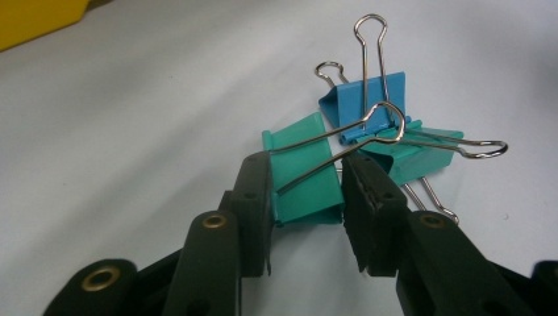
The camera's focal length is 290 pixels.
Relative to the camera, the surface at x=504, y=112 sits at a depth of 7 in.
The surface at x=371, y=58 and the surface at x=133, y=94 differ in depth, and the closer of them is the surface at x=133, y=94.
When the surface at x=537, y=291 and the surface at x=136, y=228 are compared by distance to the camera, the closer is the surface at x=537, y=291.
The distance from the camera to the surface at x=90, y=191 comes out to 4 in.
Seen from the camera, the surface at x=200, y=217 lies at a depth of 3 in.
